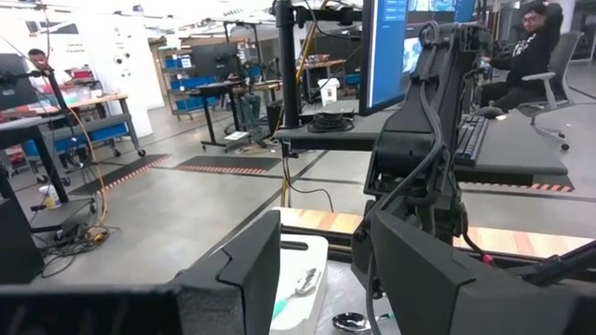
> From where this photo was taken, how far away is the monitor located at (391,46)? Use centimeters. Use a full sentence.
Measured from the camera, the monitor located at (391,46) is 69.9 centimeters away.
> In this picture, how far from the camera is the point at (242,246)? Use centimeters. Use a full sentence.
The z-distance from the camera to the point at (242,246) is 7.5 centimeters.
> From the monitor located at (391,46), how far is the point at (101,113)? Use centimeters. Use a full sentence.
The real-world distance between the monitor located at (391,46) and the point at (101,113) is approximately 493.7 centimeters.
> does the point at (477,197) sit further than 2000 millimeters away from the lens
yes
